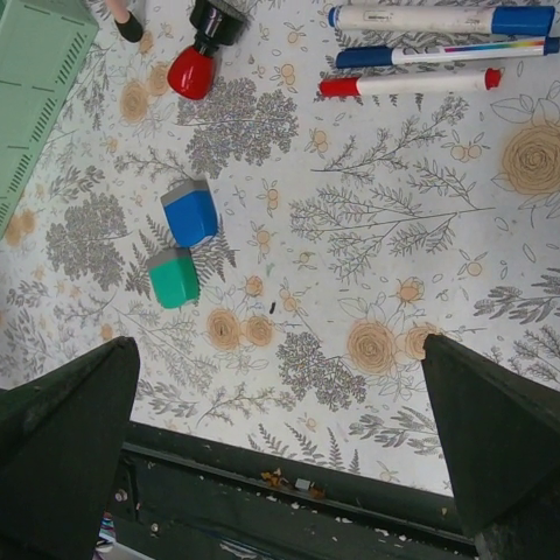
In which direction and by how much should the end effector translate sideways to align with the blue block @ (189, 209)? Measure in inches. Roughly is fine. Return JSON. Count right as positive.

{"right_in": -3}

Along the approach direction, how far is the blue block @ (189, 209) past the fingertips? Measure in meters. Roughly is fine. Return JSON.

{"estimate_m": 0.25}

